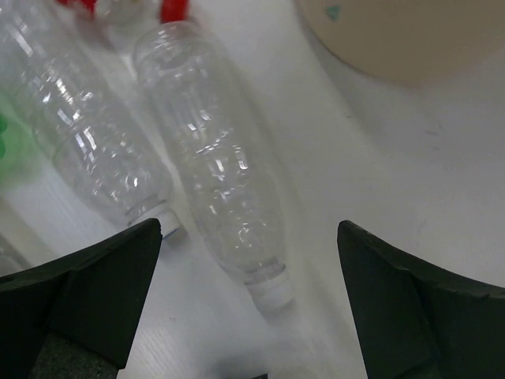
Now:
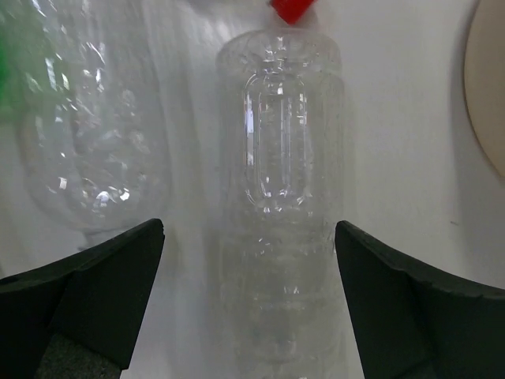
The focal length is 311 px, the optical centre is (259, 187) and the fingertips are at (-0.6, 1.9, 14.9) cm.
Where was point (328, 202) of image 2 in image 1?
[246, 135]
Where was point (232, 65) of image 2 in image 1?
[144, 68]
